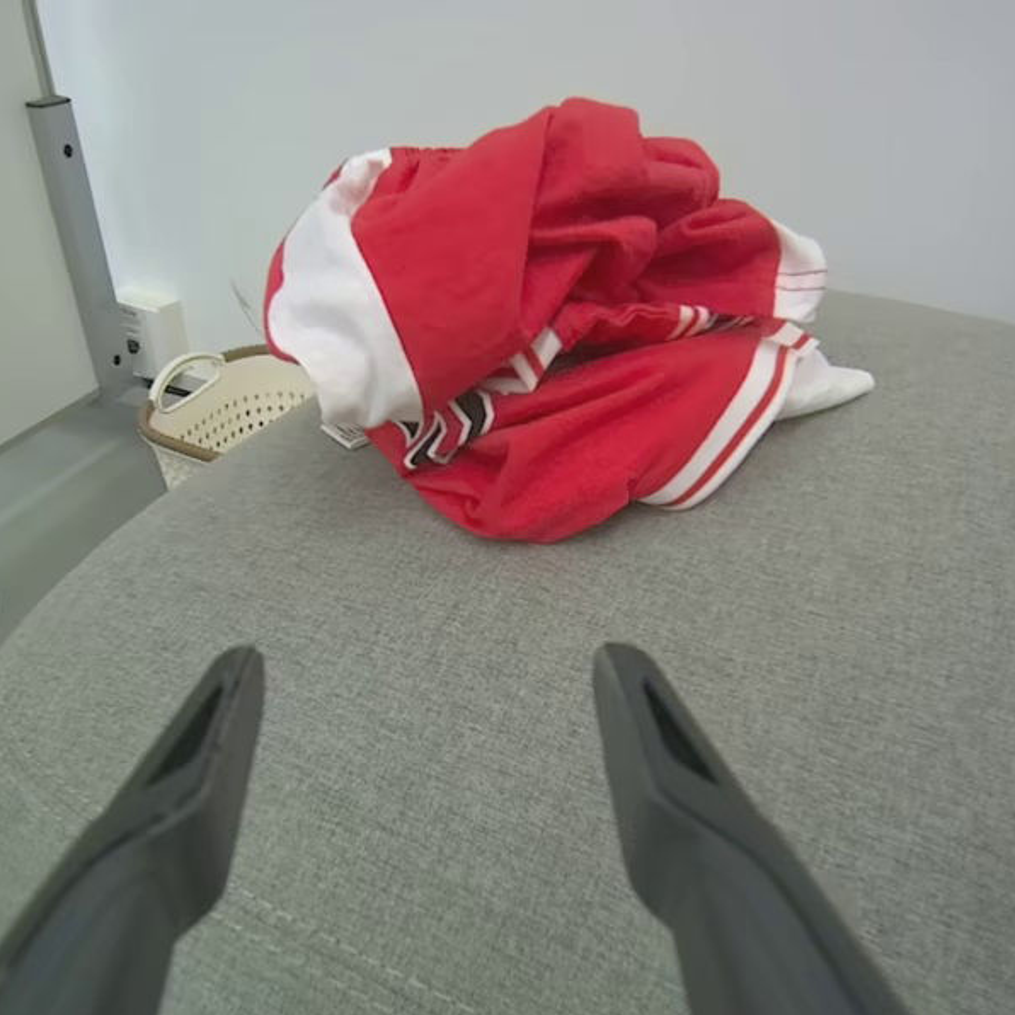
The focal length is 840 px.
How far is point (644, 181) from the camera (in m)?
0.26
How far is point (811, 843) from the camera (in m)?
0.19
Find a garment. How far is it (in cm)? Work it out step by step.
Location: (556, 324)
Edge pixels: (506, 126), (611, 516)
Span in pixels = sqrt((611 - 506)^2 + (516 - 126)^2) = 404 px
Physical span: about 11.7 cm
Depth = focal length * physical span / span in pixels = 840 * 11.7 / 404 = 24.3 cm
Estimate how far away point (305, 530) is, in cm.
29.2
